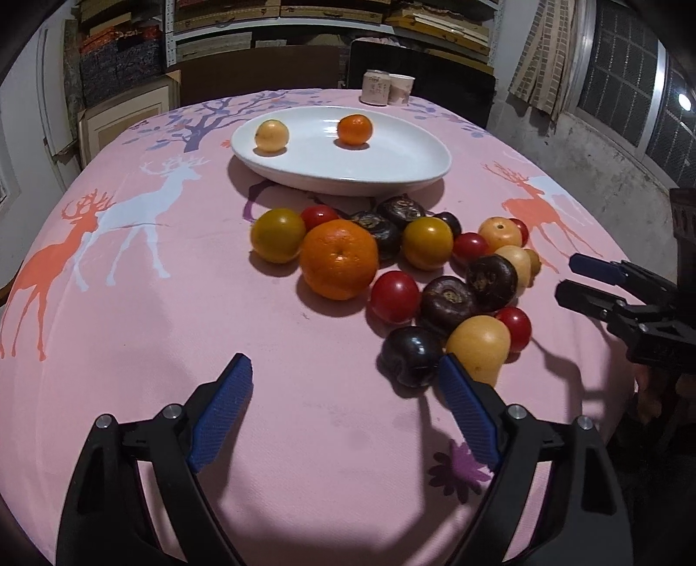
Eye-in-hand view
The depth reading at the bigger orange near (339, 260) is 14 centimetres.
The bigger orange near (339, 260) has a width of 5 centimetres.
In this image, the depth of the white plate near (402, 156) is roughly 31 centimetres.
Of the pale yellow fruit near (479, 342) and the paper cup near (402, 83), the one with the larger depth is the paper cup.
